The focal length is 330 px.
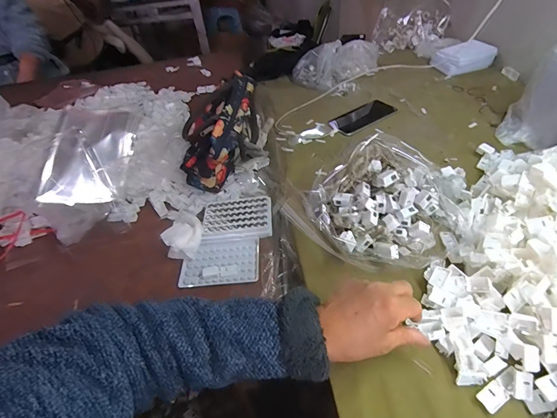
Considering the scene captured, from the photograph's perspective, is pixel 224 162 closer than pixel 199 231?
No

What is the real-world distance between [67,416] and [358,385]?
27.4cm

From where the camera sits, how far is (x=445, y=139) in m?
0.68

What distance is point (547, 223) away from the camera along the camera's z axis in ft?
1.33

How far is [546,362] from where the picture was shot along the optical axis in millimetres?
330

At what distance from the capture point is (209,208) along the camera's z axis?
2.074 ft

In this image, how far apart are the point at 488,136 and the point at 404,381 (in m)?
0.55

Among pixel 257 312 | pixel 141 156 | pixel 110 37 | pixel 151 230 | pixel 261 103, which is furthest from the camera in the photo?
pixel 110 37

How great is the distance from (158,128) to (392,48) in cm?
76.4

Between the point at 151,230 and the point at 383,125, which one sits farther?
the point at 383,125

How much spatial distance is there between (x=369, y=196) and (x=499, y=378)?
25.8 cm

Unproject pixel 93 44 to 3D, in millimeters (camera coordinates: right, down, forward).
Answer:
(-1038, -921, 1850)

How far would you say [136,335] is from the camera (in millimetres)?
318

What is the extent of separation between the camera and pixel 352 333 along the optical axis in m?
0.32

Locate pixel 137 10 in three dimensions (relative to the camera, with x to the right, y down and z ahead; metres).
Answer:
(-0.950, -1.339, 2.217)

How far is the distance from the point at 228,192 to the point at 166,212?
0.415 ft

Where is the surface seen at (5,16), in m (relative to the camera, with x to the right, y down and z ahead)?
(-1.021, -0.719, 1.233)

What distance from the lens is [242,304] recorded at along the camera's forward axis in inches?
13.81

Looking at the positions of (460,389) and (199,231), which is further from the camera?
(199,231)

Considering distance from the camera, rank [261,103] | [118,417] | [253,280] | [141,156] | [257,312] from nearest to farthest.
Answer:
[118,417] → [257,312] → [253,280] → [141,156] → [261,103]

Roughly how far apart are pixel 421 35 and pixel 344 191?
2.645 feet

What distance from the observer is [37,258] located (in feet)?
1.83

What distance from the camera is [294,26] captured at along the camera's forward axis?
2.51 metres
